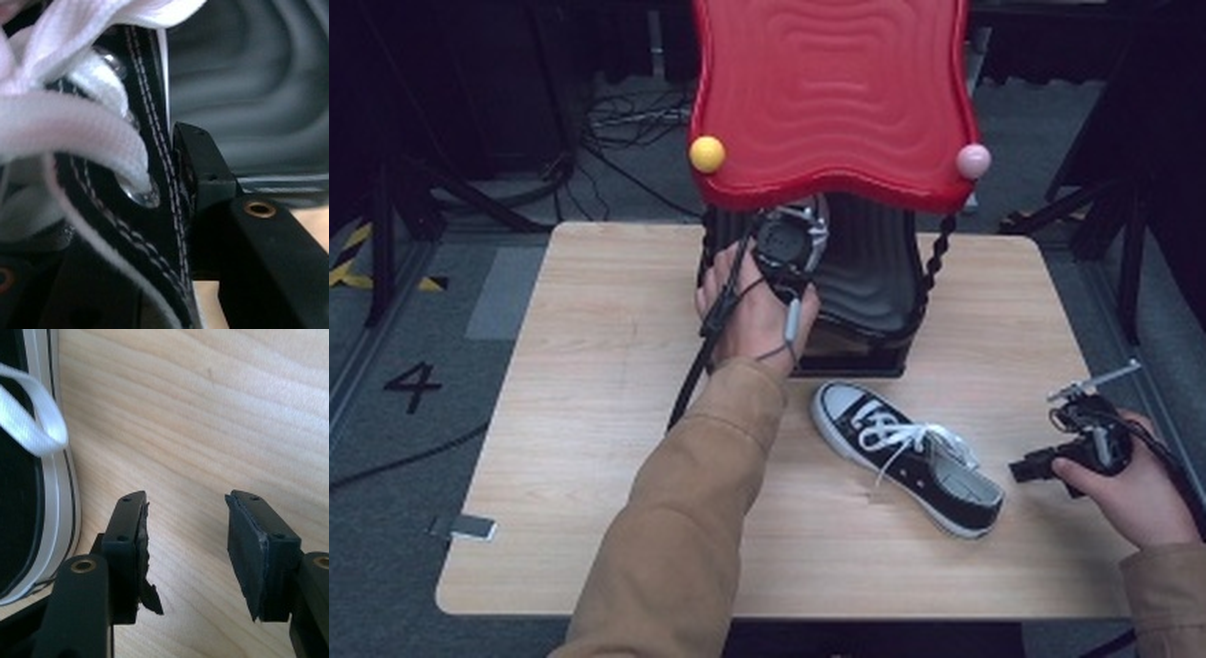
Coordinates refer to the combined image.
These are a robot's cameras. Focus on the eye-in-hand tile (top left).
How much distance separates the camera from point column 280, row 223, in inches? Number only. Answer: 2.9
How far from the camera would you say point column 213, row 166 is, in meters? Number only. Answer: 0.090
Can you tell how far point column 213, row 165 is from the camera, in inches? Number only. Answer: 3.6
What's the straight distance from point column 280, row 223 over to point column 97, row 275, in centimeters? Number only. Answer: 3.8
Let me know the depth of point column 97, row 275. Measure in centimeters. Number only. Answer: 6.0
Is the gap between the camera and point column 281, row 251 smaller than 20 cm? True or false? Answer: True.
